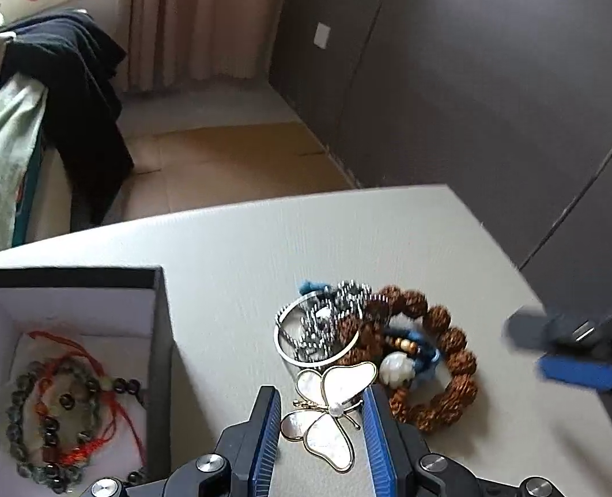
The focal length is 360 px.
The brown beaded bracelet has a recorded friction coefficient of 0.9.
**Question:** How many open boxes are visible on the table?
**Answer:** There is one open box on the table.

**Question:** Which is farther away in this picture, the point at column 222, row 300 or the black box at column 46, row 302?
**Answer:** The point at column 222, row 300.

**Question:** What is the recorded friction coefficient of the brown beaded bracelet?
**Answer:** 0.9

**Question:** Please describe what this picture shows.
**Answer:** A gripper is positioned at a butterfly-shaped ornament on a white table, beside a pile of bracelets and an open box containing beaded jewellery.

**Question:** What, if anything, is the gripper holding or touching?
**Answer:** A butterfly-shaped brooch

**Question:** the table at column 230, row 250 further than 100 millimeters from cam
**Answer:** Yes.

